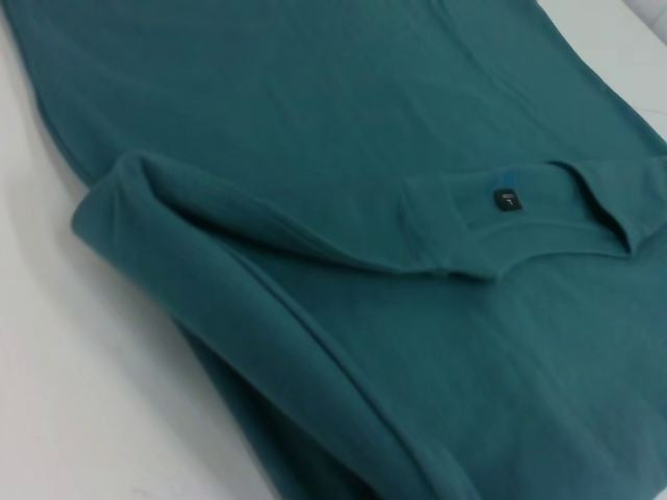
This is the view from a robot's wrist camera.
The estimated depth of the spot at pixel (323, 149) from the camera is 33.1 cm.
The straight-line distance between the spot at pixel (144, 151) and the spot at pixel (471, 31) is 36.7 cm.
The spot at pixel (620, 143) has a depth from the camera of 52.4 cm.
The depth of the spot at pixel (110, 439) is 18.9 cm.
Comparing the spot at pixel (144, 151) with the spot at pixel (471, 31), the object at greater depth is the spot at pixel (471, 31).
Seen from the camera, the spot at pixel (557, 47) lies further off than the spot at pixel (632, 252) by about 20.6 cm.
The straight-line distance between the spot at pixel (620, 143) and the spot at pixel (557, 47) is 14.1 cm.
